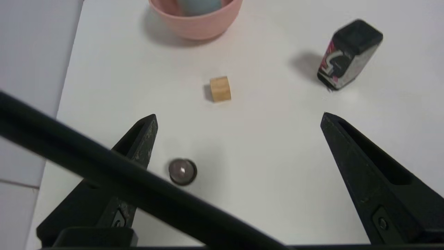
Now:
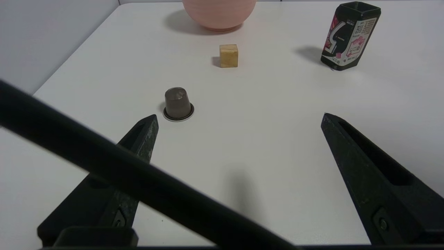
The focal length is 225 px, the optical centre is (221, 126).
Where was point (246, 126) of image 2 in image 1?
[246, 184]
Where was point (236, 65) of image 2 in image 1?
[229, 98]
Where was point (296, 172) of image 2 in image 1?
[292, 234]
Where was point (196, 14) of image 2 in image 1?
[176, 29]
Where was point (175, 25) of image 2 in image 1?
[154, 31]
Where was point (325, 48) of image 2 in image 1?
[322, 67]
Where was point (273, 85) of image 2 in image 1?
[269, 123]
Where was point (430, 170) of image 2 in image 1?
hidden
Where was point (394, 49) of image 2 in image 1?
[398, 44]
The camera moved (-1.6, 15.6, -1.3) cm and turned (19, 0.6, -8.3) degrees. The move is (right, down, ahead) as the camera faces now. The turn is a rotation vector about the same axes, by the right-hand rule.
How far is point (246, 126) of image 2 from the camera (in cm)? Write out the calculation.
Match in image 1: (246, 184)
Lens distortion: small
With the camera's turn undone = (246, 184) rotated by (-19, -0.6, 8.3) degrees = (231, 278)
Shift in y = 278 - 126 = 152 px
Pixels from centre = 278 - 126 = 152 px
Depth = (focal length * move down - pixels from centre * move ahead) / shift = (225 * 15.6 - 152 * (-1.3)) / 152 = (3510 - (-197.6)) / 152 = 3707.6 / 152 = 24.4 cm
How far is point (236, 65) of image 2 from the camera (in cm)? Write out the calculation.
Match in image 1: (229, 98)
Lens distortion: small
With the camera's turn undone = (229, 98) rotated by (-19, -0.6, 8.3) degrees = (225, 174)
Shift in y = 174 - 65 = 109 px
Pixels from centre = 174 - 126 = 48 px
Depth = (focal length * move down - pixels from centre * move ahead) / shift = (225 * 15.6 - 48 * (-1.3)) / 109 = (3510 - (-62.4)) / 109 = 3572.4 / 109 = 32.8 cm
